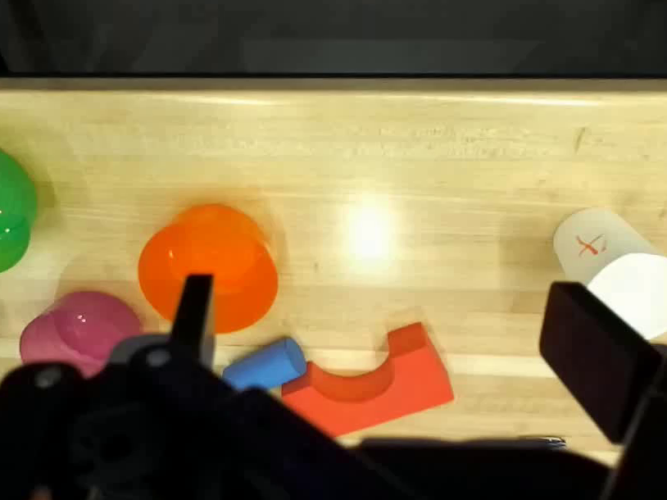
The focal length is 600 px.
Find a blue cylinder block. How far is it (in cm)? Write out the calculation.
Location: (265, 364)
Opposite edges: (255, 350), (275, 387)
Apparent size = √((275 - 255)² + (387 - 350)²) = 42 px
Physical size ≈ 4.0 cm
Distance from the camera = focal length × physical size / apparent size = 600 × 4.0 / 42 = 57.1 cm
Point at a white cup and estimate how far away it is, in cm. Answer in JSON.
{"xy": [597, 243], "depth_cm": 45.2}
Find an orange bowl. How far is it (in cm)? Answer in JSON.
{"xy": [213, 259], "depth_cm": 54.2}
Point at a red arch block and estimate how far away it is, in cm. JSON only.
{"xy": [392, 389], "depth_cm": 56.6}
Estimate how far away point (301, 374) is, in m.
0.568
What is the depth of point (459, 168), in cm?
48.7
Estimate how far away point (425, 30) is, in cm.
136.3
